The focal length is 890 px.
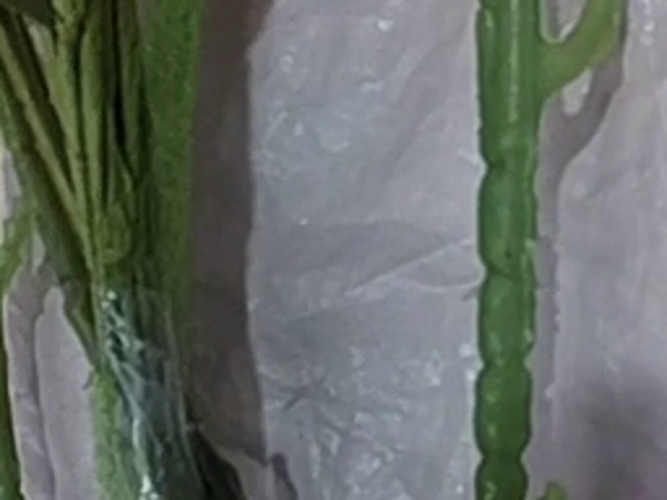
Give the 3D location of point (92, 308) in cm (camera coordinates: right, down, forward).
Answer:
(-2.7, 0.6, 9.7)

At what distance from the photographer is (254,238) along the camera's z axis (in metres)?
0.109

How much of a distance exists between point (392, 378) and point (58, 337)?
0.043m

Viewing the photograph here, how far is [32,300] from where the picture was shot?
112mm

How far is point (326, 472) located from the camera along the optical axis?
0.328 feet

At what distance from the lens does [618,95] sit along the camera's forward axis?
9.6cm

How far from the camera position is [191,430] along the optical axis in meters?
0.097

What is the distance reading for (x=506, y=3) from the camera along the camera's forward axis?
9.3 centimetres

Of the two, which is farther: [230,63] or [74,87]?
[230,63]

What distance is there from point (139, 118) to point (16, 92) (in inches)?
0.69

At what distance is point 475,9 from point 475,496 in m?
0.058

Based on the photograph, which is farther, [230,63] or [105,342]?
[230,63]

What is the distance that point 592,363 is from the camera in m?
0.092

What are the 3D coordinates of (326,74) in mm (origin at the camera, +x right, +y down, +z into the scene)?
(-1, -22, 110)

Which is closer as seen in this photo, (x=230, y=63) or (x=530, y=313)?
(x=530, y=313)

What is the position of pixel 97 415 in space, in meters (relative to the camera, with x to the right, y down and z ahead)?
(-0.030, 0.020, 0.106)

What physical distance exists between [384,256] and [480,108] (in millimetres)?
21

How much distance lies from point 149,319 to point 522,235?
0.042 meters

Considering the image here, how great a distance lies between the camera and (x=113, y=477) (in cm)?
10.1

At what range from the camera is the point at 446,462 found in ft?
0.313

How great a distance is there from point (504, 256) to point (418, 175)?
0.014 metres
